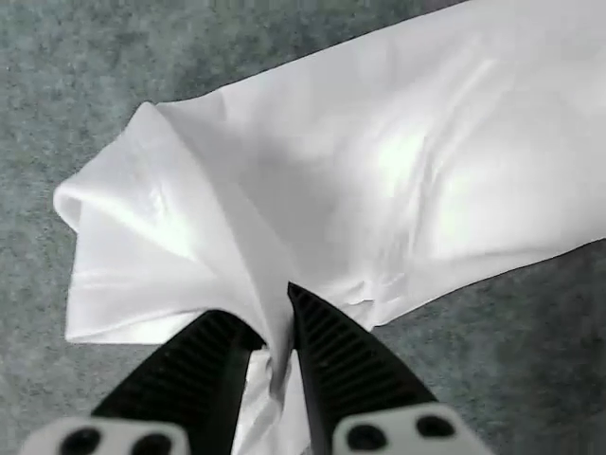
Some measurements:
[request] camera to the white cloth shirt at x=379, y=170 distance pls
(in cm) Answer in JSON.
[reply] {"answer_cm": 20}
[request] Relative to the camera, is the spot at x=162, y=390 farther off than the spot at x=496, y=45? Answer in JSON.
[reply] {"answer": false}
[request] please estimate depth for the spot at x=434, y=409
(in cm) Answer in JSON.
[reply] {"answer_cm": 8}
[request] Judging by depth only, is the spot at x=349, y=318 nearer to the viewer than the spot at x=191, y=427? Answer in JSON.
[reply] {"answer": false}
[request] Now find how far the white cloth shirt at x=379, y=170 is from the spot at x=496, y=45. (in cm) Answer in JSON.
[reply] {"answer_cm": 7}
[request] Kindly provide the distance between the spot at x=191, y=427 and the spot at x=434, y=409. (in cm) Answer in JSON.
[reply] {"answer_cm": 4}
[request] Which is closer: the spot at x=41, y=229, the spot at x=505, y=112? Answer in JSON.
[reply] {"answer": "spot at x=505, y=112"}
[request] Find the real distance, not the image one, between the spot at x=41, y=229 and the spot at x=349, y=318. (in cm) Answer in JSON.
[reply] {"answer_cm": 19}
